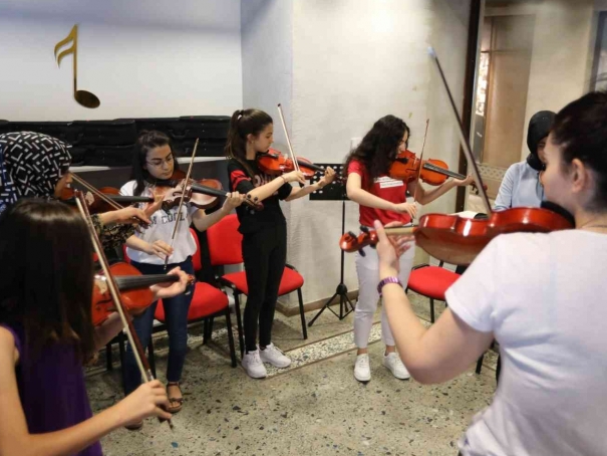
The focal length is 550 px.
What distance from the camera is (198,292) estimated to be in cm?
317

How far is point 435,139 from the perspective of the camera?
4.43 m

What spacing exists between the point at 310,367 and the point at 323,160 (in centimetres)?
141

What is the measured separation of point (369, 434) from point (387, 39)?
8.77 ft

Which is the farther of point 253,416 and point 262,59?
point 262,59

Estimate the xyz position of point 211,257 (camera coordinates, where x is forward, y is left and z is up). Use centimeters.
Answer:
(354, 58, -19)

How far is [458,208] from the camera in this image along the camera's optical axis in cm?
472

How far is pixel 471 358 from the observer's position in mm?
1007

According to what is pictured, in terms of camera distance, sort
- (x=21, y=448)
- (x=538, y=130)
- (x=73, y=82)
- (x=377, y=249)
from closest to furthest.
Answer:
1. (x=21, y=448)
2. (x=377, y=249)
3. (x=538, y=130)
4. (x=73, y=82)

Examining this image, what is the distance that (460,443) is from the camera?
3.80 ft

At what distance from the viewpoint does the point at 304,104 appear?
3684mm

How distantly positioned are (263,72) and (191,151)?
0.80 metres

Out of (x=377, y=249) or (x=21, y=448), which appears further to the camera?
(x=377, y=249)

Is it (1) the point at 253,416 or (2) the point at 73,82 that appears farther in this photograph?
(2) the point at 73,82

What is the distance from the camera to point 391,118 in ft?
9.74

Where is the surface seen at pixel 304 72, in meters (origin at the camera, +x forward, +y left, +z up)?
(3.63, -0.01, 1.02)

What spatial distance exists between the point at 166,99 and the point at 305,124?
967 millimetres

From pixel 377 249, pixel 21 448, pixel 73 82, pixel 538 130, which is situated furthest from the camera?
pixel 73 82

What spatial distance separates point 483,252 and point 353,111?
10.1 feet

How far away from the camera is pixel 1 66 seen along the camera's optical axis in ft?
10.6

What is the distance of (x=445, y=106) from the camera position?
14.5ft

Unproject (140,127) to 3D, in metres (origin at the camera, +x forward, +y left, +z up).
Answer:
(3.41, 0.99, 0.61)

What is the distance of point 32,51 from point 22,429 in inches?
110
